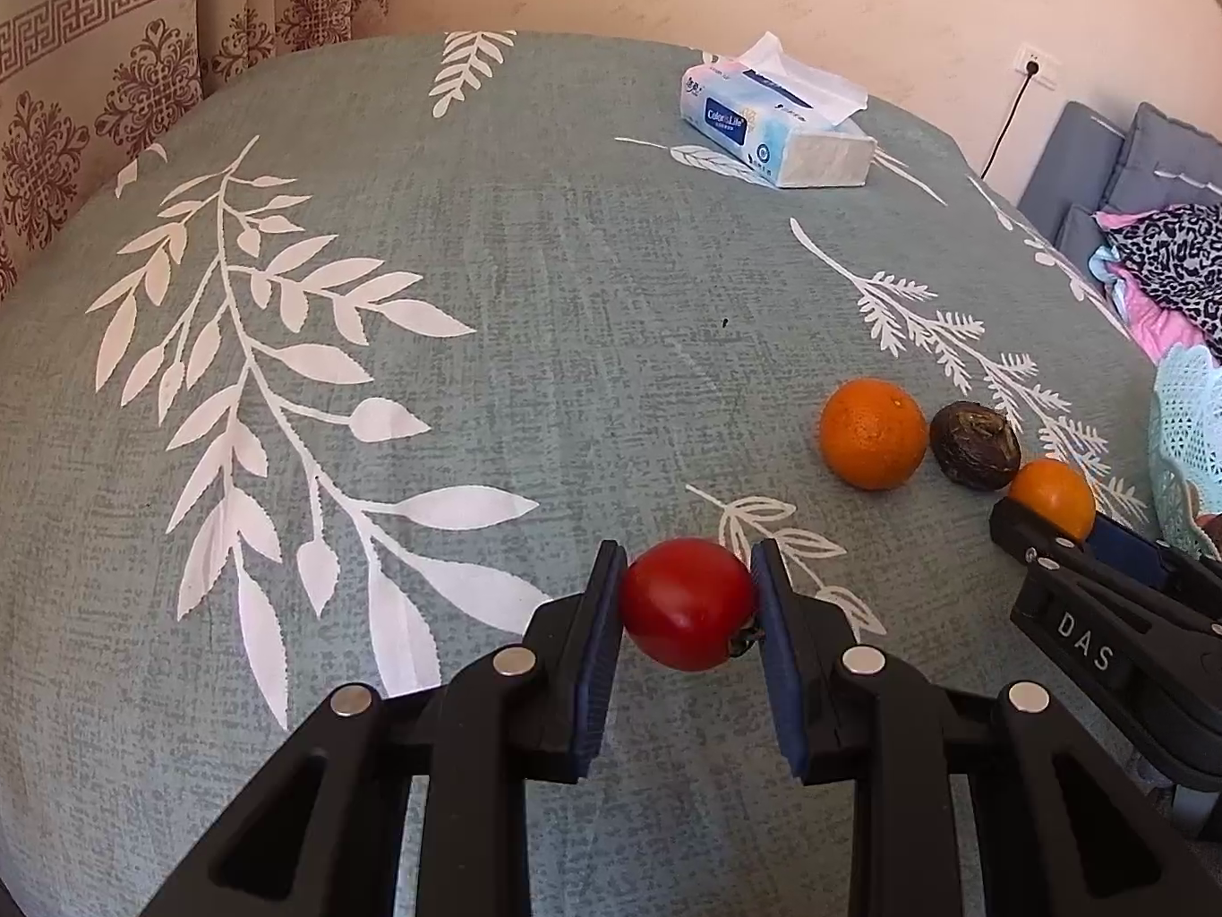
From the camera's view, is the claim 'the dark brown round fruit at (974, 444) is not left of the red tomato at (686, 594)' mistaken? no
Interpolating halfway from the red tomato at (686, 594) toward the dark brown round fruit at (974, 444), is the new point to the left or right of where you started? right
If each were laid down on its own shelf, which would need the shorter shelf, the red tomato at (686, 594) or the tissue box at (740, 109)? the red tomato
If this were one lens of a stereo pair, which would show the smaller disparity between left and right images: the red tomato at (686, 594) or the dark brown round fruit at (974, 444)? the dark brown round fruit
